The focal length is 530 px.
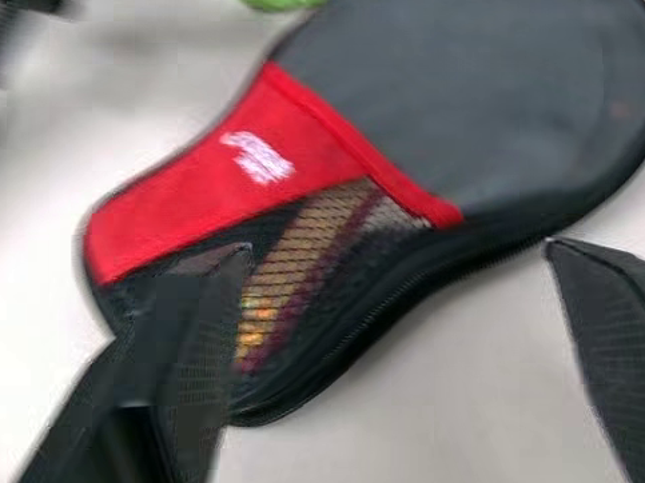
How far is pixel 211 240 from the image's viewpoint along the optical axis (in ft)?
0.65

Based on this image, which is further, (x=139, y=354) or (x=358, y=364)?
(x=358, y=364)

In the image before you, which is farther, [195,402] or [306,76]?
[306,76]

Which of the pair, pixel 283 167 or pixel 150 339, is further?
pixel 283 167

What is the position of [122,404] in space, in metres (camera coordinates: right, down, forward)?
(-0.023, 0.018, 0.061)

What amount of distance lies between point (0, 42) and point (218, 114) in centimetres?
10.0

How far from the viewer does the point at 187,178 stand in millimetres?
214

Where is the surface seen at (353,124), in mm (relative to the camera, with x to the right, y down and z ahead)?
(13, -49, 216)

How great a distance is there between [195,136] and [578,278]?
0.20m

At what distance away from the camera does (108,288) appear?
19.8 centimetres

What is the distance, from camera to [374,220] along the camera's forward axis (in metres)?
0.19

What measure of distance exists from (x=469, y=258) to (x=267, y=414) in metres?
0.09

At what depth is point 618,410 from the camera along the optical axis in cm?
7.8

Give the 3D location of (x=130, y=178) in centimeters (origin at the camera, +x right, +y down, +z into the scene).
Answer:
(-9.2, -3.1, 25.5)

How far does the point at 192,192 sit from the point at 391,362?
10.0 centimetres

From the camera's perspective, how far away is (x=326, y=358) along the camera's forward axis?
17.0 cm

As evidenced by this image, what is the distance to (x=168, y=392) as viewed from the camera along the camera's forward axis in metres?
0.06

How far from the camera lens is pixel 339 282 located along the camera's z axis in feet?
0.59

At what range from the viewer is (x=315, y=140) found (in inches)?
8.15

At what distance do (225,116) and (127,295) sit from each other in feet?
0.29

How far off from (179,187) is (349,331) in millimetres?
92
